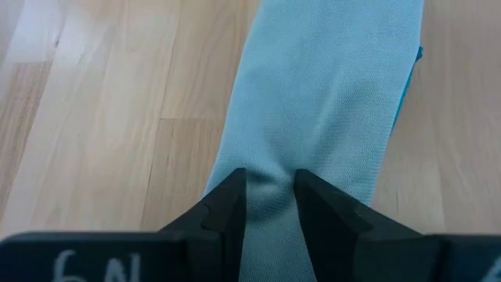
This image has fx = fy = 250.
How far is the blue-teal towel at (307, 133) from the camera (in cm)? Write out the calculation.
True size ≈ 7.4 cm
Edges: (228, 111), (382, 154)
Size in the image = √((382 − 228)² + (154 − 111)²) = 160 px
Distance = focal length × true size / size in the image = 250 × 7.4 / 160 = 11.6 cm
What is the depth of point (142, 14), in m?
0.174
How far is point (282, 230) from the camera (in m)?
0.112
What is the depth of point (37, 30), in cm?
19.3
